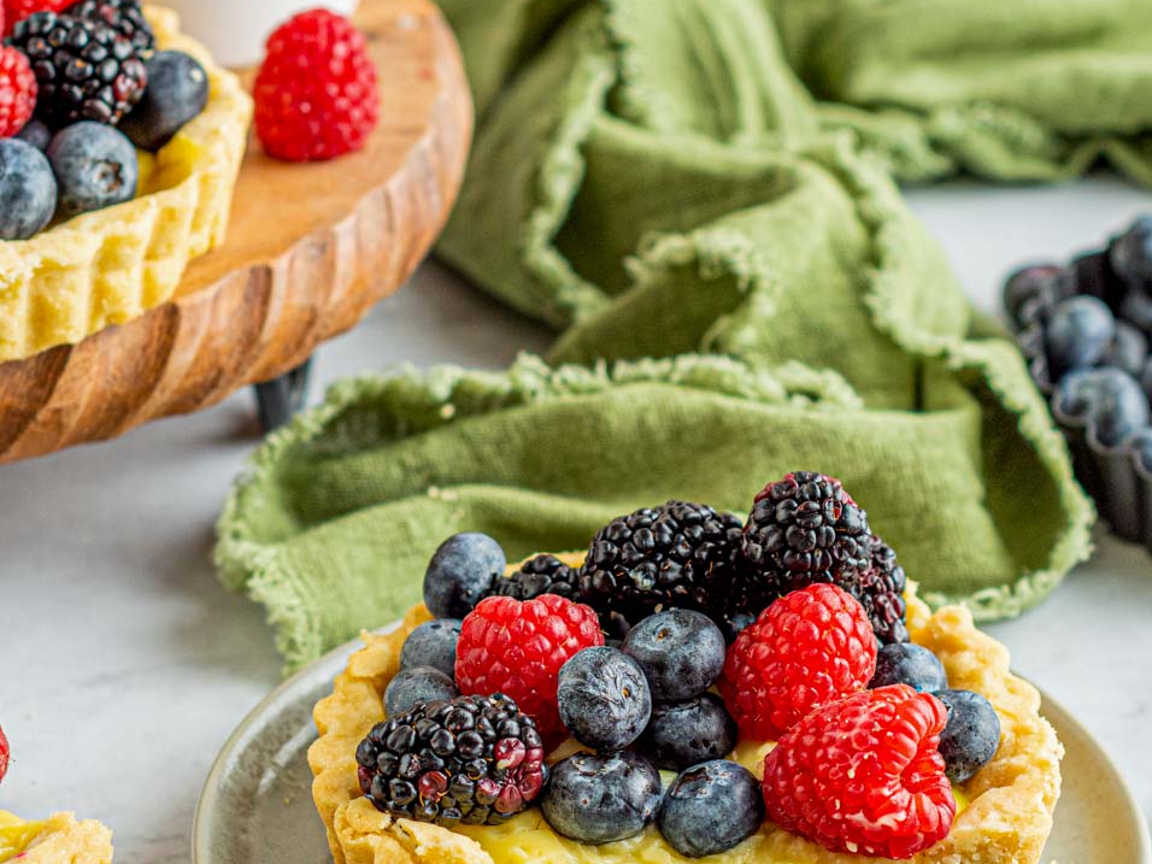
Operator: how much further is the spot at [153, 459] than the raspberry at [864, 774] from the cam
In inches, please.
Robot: ~6.6 inches
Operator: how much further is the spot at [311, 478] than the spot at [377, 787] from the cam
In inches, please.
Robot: ~5.1 inches
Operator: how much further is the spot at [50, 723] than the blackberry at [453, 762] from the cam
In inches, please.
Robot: ~3.5 inches
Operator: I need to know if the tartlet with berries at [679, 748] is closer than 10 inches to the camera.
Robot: no
